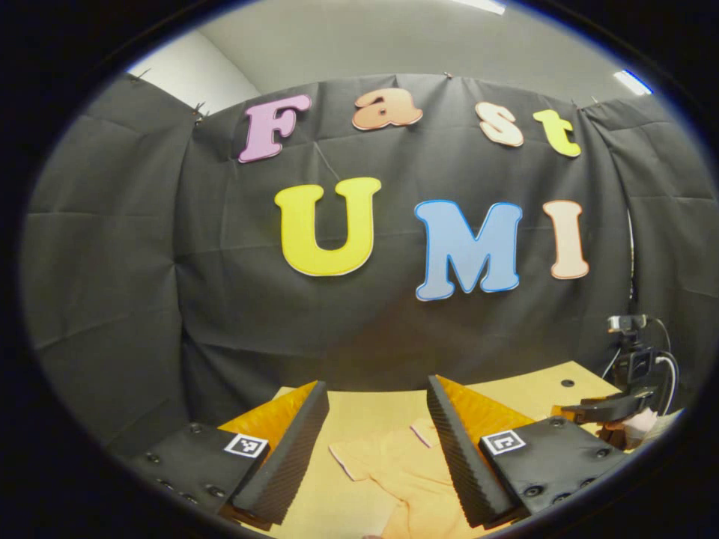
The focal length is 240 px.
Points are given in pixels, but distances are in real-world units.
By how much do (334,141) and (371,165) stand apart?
7.77 inches

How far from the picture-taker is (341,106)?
79.2 cm

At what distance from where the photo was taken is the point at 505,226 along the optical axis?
70.3 centimetres

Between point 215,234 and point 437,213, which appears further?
point 215,234

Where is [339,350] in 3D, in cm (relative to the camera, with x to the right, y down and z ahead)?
(-7.1, 31.5, 77.6)

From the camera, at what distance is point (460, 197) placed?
28.57 inches

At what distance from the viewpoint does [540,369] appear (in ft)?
2.242

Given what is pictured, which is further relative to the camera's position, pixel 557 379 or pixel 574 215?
pixel 574 215

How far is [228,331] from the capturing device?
2.689 ft

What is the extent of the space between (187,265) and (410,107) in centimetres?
119.6

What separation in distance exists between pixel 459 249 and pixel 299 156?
0.701m

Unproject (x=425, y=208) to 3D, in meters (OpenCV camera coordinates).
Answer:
(0.214, -0.228, 0.738)

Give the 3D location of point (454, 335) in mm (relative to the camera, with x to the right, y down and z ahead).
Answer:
(317, 251, 734)

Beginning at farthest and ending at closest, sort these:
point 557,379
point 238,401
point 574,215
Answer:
point 238,401 > point 574,215 > point 557,379

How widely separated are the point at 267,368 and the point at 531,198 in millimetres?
1239

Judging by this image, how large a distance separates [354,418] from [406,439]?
0.191 m

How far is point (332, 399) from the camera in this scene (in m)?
0.723

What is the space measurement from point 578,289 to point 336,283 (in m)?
0.955

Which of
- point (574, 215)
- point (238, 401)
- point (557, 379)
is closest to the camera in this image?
point (557, 379)

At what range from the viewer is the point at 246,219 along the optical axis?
32.39 inches

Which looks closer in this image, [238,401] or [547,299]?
[547,299]

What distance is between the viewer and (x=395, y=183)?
75.6 centimetres

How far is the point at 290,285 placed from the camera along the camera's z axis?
0.795 meters
